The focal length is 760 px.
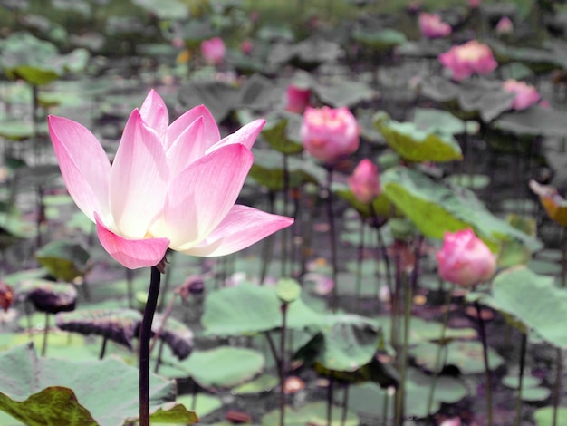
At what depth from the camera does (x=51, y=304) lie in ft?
3.00

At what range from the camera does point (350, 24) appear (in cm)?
360

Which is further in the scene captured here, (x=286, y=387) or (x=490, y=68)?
(x=490, y=68)

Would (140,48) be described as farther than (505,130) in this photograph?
Yes

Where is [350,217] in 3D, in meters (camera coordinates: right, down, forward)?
(0.22, 0.01, 2.44)

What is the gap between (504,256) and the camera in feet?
4.01

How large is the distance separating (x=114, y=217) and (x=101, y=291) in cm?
130

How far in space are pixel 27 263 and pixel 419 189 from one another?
1094mm

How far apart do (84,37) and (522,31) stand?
7.11ft

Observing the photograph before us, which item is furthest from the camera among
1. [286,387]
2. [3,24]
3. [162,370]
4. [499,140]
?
[3,24]

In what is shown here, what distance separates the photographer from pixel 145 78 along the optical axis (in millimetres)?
4582

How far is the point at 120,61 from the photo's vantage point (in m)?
4.83

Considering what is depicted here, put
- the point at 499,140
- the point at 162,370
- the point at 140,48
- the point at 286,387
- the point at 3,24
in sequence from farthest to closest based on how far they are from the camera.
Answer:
1. the point at 3,24
2. the point at 140,48
3. the point at 499,140
4. the point at 286,387
5. the point at 162,370

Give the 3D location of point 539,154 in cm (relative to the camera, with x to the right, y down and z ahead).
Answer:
(65, -15, 193)

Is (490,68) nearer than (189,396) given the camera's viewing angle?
No

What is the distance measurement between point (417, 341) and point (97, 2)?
3.89 meters

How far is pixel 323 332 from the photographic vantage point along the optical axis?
41.7 inches

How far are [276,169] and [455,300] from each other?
66cm

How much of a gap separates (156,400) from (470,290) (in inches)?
21.0

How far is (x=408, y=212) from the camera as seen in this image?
1141 millimetres

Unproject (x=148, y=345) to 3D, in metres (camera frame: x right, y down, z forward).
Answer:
(-0.09, 0.09, 0.49)

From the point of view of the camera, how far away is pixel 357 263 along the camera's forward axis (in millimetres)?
2012

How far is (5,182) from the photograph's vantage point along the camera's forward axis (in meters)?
2.55
